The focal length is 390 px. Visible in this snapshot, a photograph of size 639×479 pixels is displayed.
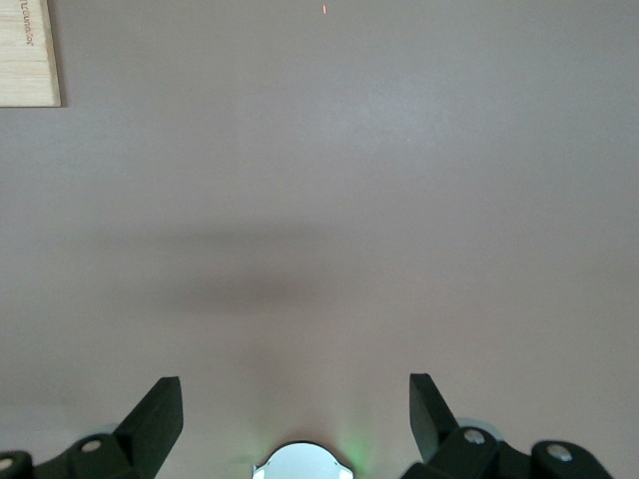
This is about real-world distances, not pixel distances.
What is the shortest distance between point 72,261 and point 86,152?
190 mm

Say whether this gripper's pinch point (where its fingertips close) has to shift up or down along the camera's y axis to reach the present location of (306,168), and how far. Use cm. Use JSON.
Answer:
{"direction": "up", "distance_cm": 17.6}

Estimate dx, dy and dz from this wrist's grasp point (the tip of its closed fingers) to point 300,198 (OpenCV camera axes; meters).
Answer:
(-0.025, -0.129, 0.462)

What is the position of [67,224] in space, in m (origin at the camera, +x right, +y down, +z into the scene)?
(-0.427, -0.029, 0.643)

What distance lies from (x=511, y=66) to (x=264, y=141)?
1.284ft

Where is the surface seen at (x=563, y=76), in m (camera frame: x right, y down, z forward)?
(0.364, -0.248, 0.576)

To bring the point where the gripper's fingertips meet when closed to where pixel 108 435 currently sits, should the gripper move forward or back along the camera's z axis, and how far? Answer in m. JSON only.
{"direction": "back", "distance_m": 0.055}

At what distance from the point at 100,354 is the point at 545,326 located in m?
0.793

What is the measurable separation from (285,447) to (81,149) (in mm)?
632

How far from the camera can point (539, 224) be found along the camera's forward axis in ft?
2.056

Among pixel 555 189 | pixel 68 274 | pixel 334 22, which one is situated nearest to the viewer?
pixel 334 22

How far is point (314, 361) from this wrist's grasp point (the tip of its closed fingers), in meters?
0.549

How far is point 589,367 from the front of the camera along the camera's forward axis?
68.0 cm

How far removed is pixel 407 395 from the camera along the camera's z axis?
0.701 metres

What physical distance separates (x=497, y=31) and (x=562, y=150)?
0.207 meters

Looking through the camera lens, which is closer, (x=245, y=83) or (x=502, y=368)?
(x=245, y=83)

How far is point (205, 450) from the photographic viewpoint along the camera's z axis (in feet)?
2.419

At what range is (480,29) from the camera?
0.564 meters

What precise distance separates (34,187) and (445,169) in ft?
2.197

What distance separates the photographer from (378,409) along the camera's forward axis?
2.326 ft

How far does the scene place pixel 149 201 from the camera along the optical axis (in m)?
0.632

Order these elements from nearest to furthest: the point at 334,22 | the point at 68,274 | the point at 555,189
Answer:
the point at 334,22, the point at 555,189, the point at 68,274

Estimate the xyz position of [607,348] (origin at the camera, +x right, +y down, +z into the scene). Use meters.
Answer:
(0.501, 0.189, 0.671)

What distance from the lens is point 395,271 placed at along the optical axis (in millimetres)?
650

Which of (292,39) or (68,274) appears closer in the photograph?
(292,39)

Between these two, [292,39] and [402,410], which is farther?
[402,410]

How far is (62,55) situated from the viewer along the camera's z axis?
0.583 m
